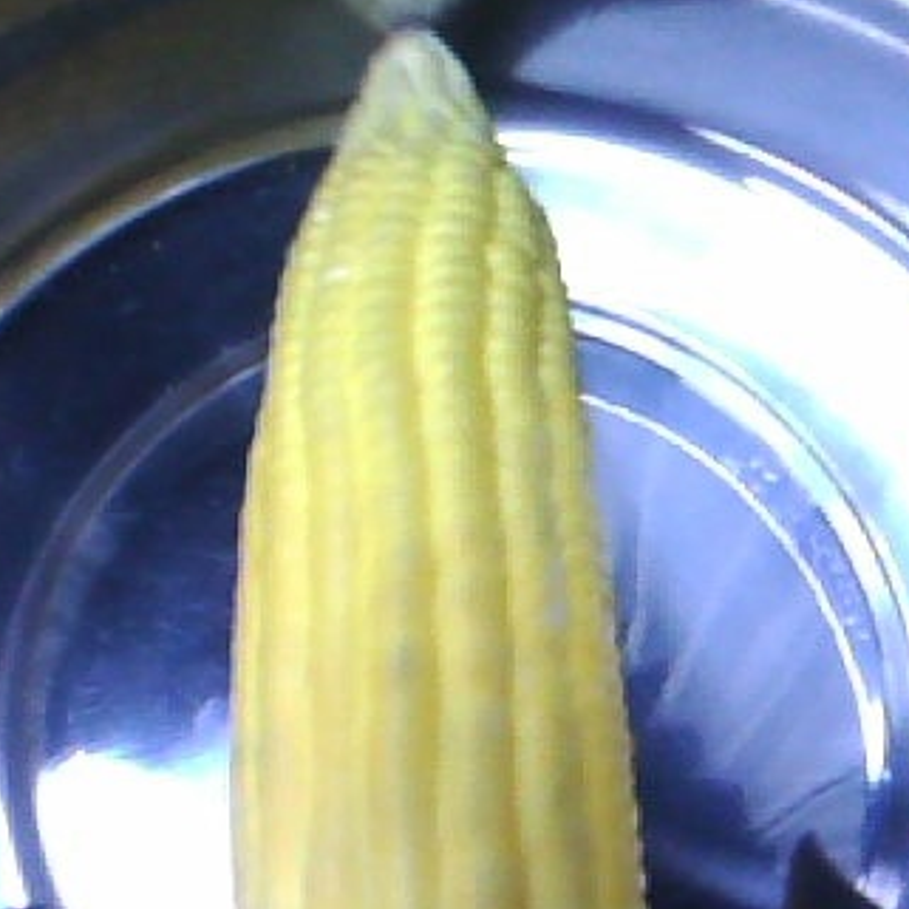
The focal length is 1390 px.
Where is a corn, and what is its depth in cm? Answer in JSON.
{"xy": [451, 791], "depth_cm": 11.4}
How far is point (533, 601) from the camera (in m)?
0.12
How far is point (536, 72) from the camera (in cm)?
18.1
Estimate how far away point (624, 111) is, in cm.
18.5
